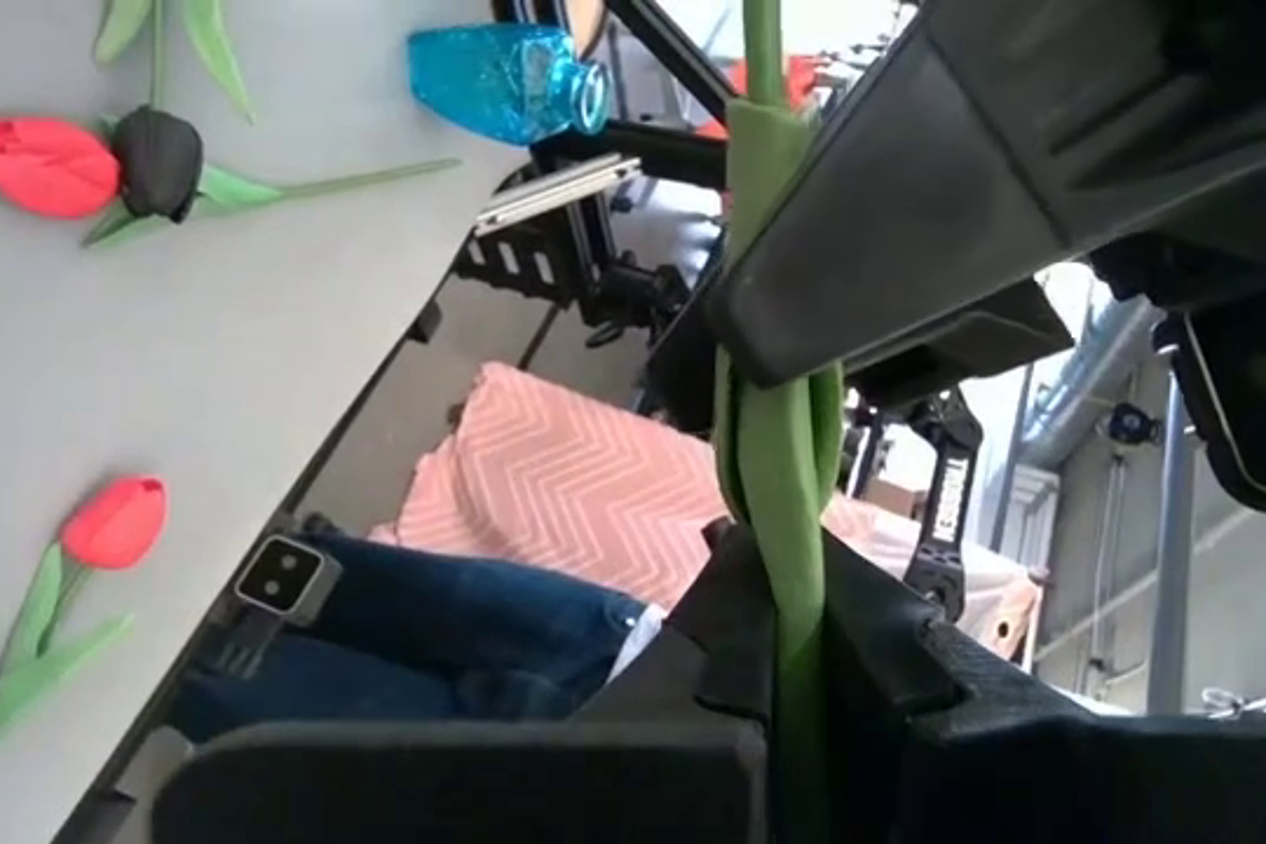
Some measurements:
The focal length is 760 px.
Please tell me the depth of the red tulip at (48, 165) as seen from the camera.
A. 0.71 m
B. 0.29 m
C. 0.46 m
B. 0.29 m
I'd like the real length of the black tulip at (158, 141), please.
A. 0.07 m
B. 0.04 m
B. 0.04 m
